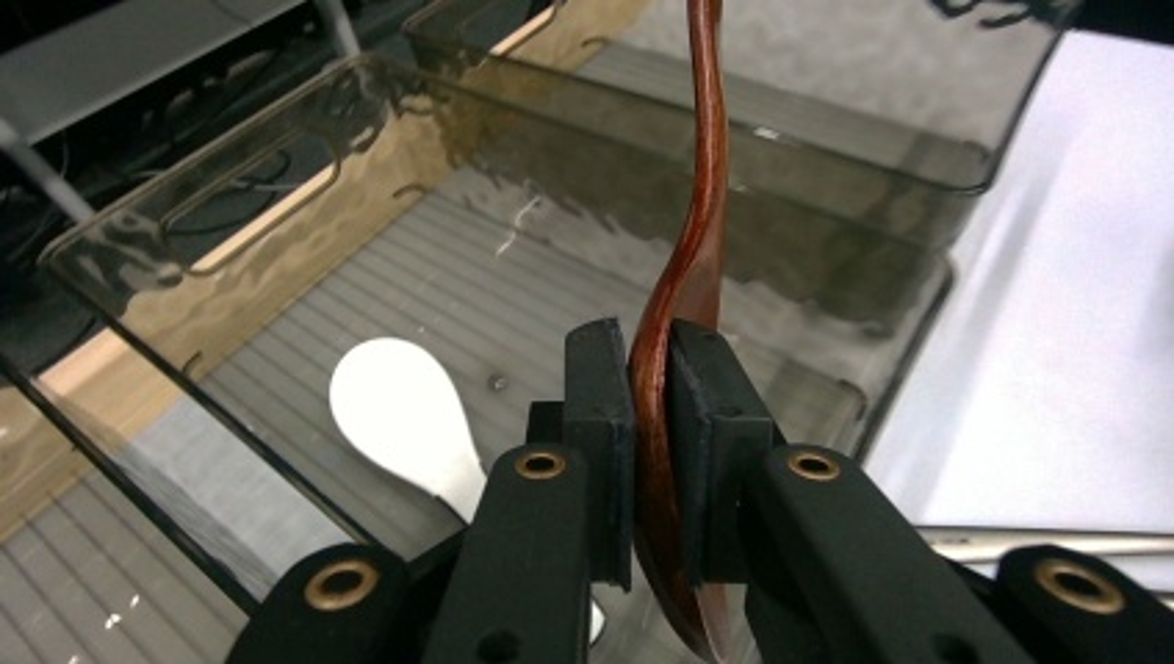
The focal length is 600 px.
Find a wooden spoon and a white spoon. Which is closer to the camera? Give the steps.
Wooden spoon: at (696, 261), depth ≈ 10.5 cm
White spoon: at (400, 413), depth ≈ 22.3 cm
Comparison: 10.5 < 22.3
Closer to the camera: wooden spoon
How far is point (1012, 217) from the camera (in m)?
0.281
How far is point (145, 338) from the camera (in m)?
0.244
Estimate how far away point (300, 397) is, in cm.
25.1
